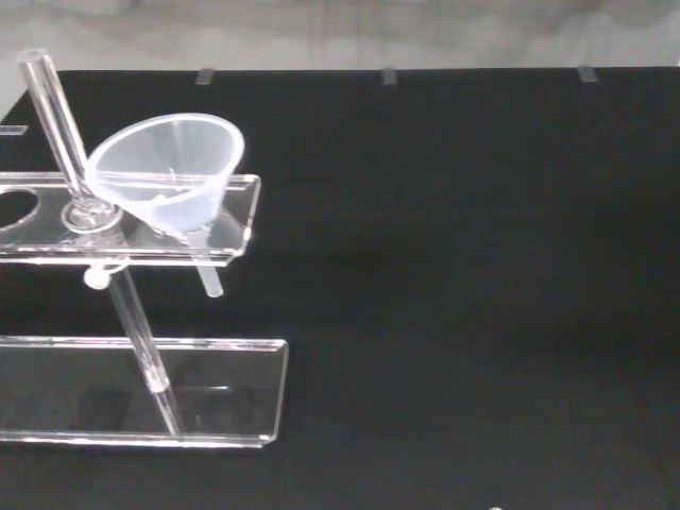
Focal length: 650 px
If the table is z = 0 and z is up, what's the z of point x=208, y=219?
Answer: 19.0 cm
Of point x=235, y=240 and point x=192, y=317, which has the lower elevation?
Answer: Point x=192, y=317
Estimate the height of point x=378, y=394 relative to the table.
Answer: 0.0 cm
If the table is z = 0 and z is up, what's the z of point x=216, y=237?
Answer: 18.2 cm
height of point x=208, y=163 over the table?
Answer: 19.8 cm
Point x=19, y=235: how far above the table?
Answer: 18.4 cm
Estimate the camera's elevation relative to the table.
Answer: 43.4 cm
